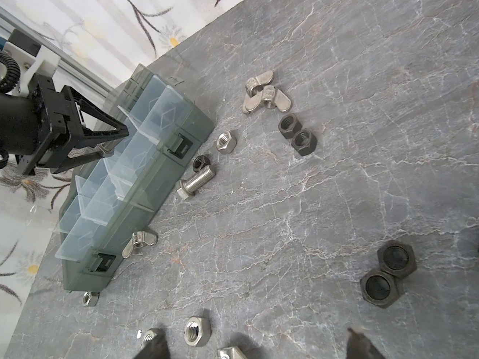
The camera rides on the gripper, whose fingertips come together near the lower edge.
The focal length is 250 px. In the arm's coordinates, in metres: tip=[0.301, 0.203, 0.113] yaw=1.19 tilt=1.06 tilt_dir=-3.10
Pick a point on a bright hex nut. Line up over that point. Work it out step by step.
Bright hex nut: pixel (198, 328)
Where the gripper would land: (342, 343)
Error right in the image ≈ -0.139 m
Error up in the image ≈ 0.011 m
Image right, in the arm's axes = (cos(yaw), sin(yaw)) = (cos(1.19), sin(1.19)) = (0.372, 0.928)
Image up, in the arm's axes = (-sin(yaw), cos(yaw)) = (-0.928, 0.372)
Move = error right × image right + error up × image up = -0.139 × (0.372, 0.928) + 0.011 × (-0.928, 0.372) = (-0.062, -0.125) m
Target = tip + move = (0.301, 0.203) + (-0.062, -0.125) = (0.239, 0.078) m
Distance to move = √((-0.062)² + (-0.125)²) = 0.140 m
Already lined up (within 0.02 m)? 0.140 ≥ 0.02, so no
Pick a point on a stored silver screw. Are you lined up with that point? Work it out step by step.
Stored silver screw: pixel (188, 186)
Where the gripper would land: (342, 343)
Error right in the image ≈ -0.159 m
Error up in the image ≈ 0.163 m
Image right, in the arm's axes = (cos(yaw), sin(yaw)) = (cos(1.19), sin(1.19)) = (0.372, 0.928)
Image up, in the arm's axes = (-sin(yaw), cos(yaw)) = (-0.928, 0.372)
Move = error right × image right + error up × image up = -0.159 × (0.372, 0.928) + 0.163 × (-0.928, 0.372) = (-0.210, -0.087) m
Target = tip + move = (0.301, 0.203) + (-0.210, -0.087) = (0.091, 0.116) m
Distance to move = √((-0.210)² + (-0.087)²) = 0.227 m
Lined up (within 0.02 m)? 0.227 ≥ 0.02, so no
